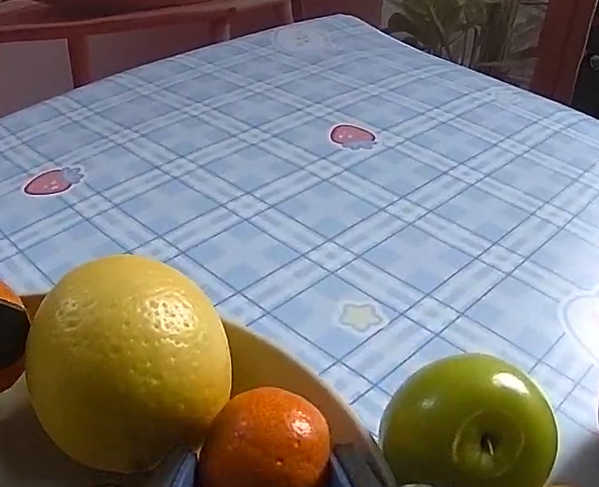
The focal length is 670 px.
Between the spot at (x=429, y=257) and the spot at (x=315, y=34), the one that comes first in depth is the spot at (x=429, y=257).
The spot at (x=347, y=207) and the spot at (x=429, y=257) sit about 1.9 inches from each other.
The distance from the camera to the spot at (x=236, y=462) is 5.0 inches.
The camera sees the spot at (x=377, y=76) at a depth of 17.5 inches.
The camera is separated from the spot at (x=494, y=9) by 37.5 inches.
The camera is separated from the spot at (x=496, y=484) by 5.6 inches.
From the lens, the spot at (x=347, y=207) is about 12.1 inches away.
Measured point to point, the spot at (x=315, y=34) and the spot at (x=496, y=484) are 17.3 inches apart.
